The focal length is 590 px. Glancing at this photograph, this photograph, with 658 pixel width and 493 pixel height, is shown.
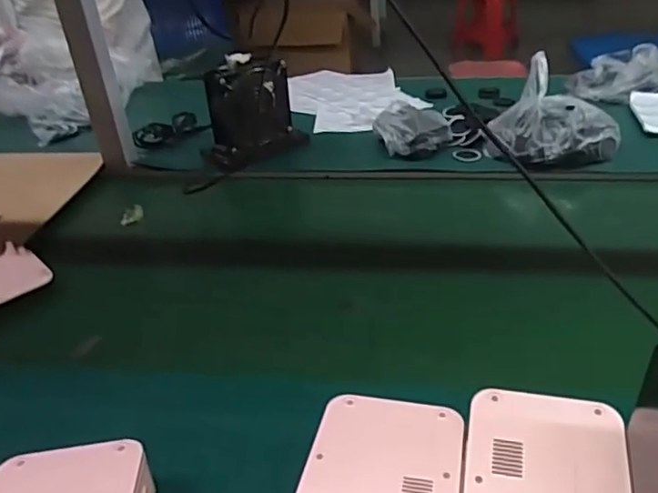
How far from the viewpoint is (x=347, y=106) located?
1045 mm

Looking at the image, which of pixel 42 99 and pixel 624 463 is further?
pixel 42 99

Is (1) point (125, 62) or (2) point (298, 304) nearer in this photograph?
(2) point (298, 304)

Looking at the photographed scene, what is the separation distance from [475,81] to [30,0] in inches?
37.71

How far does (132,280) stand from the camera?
0.70 metres

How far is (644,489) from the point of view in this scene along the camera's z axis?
0.34 meters

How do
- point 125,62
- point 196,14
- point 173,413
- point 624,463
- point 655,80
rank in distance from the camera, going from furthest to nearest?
1. point 196,14
2. point 125,62
3. point 655,80
4. point 173,413
5. point 624,463

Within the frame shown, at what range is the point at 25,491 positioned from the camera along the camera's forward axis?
394 mm

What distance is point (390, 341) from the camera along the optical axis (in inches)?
34.45

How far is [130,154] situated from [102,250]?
215 millimetres

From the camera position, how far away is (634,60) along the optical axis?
97.7 centimetres

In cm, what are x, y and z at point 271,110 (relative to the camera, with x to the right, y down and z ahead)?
(-8.7, -20.6, 90.0)

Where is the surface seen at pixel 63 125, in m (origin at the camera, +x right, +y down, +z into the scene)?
(-0.455, -0.207, 1.034)

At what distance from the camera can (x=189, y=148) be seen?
96.9 centimetres

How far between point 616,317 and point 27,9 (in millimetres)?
1328

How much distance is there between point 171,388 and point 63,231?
243mm

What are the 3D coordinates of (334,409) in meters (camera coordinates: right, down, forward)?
(0.004, 0.117, 0.422)

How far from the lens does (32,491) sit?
0.39 metres

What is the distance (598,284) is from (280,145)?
1.781ft

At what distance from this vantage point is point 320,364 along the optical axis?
31.43 inches

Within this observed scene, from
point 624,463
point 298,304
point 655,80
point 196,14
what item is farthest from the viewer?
point 196,14

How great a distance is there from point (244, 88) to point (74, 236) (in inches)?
12.34

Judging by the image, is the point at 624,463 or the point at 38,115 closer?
the point at 624,463
